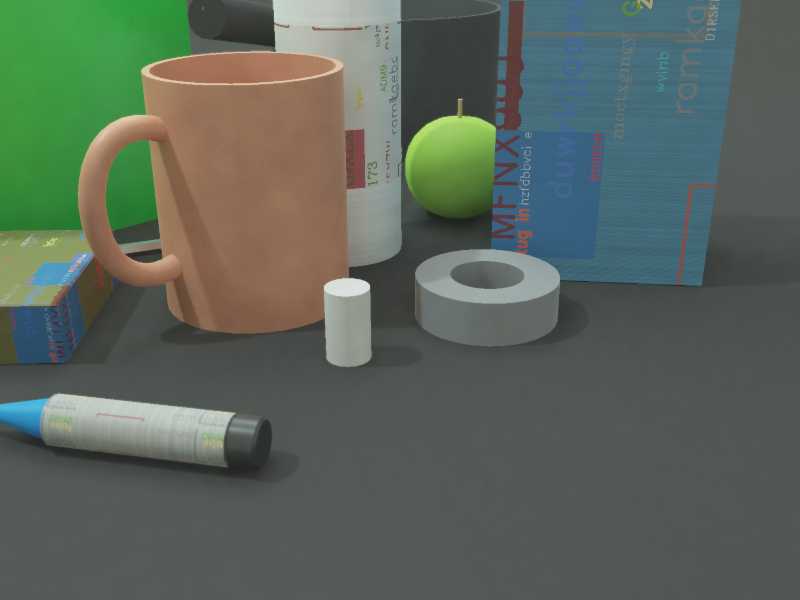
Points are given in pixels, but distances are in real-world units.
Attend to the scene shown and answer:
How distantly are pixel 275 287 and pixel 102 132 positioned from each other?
0.296ft

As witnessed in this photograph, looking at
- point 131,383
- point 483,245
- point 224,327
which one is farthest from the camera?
point 483,245

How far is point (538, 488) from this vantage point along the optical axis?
0.928 ft

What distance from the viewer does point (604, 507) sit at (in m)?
0.274

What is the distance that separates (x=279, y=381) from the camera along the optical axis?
0.346 metres

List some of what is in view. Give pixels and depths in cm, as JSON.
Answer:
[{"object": "cap", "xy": [347, 322], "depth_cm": 34.9}, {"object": "mug", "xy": [235, 188], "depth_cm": 35.9}]

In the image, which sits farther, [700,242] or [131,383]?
[700,242]

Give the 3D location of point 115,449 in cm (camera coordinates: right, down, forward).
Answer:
(-9.1, 4.8, 29.4)

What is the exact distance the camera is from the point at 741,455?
29.9cm

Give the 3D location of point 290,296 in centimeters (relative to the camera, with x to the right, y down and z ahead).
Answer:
(-4.6, -0.1, 38.3)

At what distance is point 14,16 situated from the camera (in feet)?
1.426

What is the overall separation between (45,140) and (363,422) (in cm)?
25.2

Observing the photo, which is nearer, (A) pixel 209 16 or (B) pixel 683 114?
(B) pixel 683 114

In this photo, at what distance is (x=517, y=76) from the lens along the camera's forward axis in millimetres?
400

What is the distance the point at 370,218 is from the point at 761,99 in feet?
1.744

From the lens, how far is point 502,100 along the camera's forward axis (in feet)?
1.328

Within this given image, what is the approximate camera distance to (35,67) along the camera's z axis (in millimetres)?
449

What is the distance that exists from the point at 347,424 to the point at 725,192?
350mm
